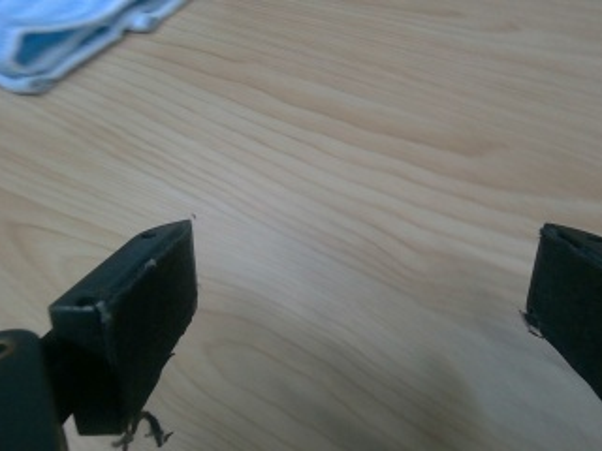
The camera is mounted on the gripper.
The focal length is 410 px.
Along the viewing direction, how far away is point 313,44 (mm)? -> 222
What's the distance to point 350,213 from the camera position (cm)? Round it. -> 16
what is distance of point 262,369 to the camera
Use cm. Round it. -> 12
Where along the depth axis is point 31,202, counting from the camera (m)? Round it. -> 0.17
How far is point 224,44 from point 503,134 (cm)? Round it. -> 15
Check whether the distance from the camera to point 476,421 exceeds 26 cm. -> no
